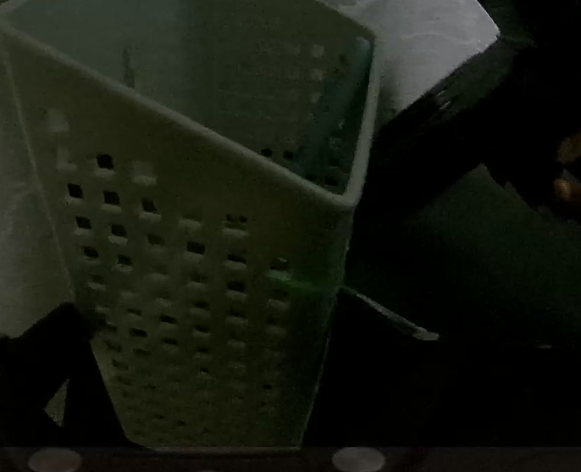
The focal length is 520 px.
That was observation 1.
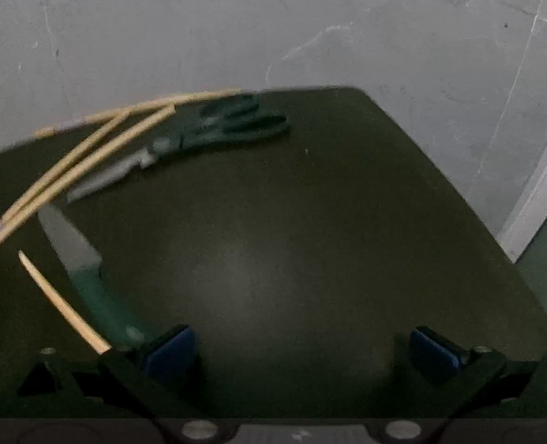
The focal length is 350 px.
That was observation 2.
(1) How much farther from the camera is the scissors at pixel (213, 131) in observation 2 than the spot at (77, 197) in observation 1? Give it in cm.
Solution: 18.0 centimetres
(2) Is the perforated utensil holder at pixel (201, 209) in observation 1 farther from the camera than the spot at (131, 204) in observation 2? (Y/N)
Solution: N
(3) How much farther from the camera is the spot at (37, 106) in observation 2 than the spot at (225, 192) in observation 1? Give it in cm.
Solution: 19.2 centimetres
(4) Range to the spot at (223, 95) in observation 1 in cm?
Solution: Around 17.0 centimetres
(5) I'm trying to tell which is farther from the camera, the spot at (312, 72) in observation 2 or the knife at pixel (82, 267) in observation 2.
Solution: The spot at (312, 72) in observation 2
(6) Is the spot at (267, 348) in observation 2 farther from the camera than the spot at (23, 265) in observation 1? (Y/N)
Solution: N
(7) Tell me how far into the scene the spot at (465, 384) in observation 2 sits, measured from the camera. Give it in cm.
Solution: Around 6.7 centimetres
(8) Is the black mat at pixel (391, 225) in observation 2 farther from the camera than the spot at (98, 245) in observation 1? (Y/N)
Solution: Y
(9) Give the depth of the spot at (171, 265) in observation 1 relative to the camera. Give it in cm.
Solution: Around 10.2 centimetres
